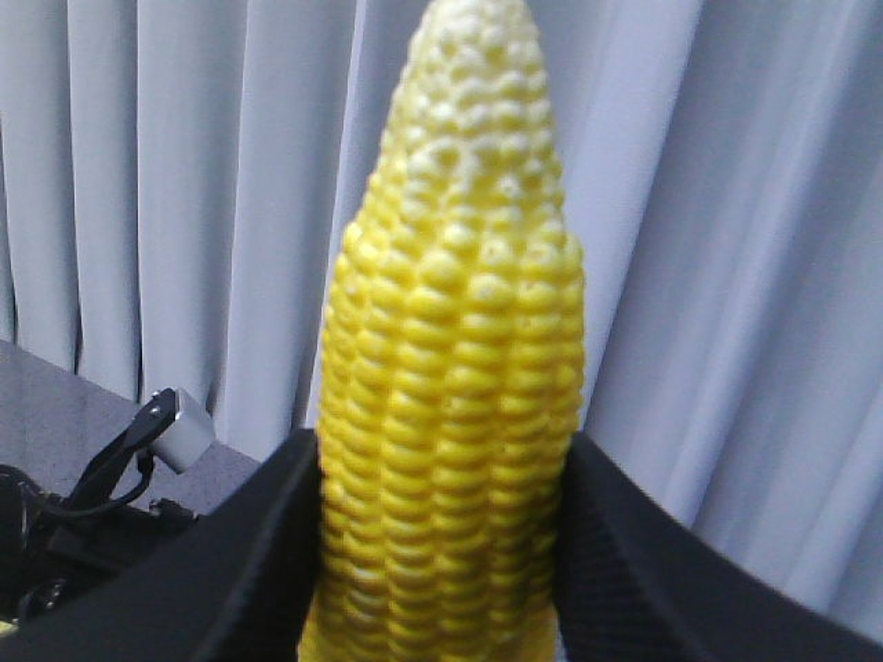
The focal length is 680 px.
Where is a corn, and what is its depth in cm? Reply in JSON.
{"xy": [451, 337], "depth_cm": 9.2}
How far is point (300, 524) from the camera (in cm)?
9.5
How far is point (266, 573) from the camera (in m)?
0.078
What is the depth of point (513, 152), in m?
0.092
